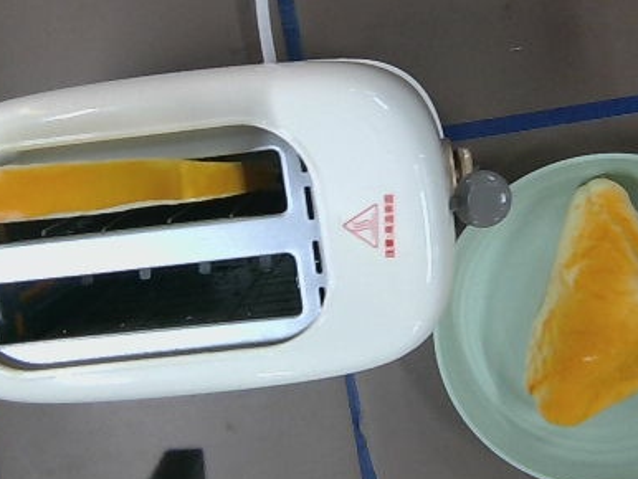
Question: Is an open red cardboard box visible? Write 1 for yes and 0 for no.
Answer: 0

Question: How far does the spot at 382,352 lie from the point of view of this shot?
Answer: 12.2 inches

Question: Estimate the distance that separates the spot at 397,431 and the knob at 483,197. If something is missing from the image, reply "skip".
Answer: 8.8 inches

